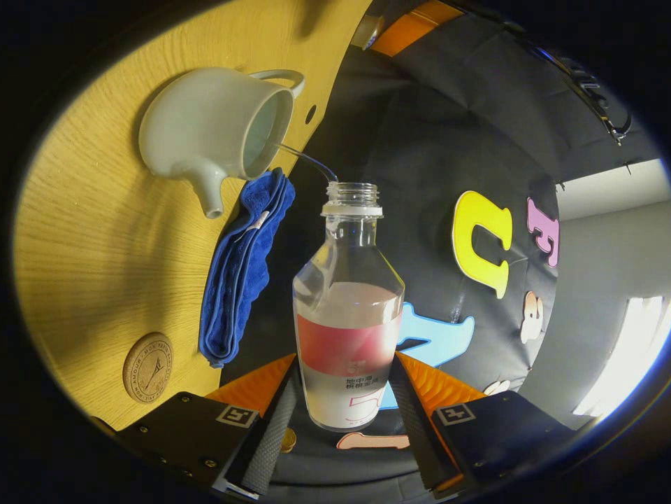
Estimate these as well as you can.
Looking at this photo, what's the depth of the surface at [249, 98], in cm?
About 8.1 cm.

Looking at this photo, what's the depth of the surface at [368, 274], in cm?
About 10.4 cm.

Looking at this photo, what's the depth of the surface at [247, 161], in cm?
About 13.9 cm.

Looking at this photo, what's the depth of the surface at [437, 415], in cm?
About 5.7 cm.

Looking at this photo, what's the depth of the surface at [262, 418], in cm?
About 6.5 cm.

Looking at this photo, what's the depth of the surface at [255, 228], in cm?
About 30.2 cm.

